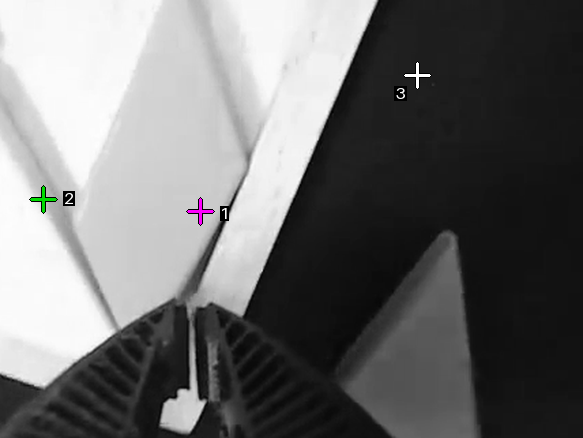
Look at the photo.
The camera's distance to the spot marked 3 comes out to 4.8 in.
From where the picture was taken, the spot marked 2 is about 4.7 in away.
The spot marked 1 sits 4.8 in from the camera.
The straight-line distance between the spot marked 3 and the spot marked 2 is 3.0 in.
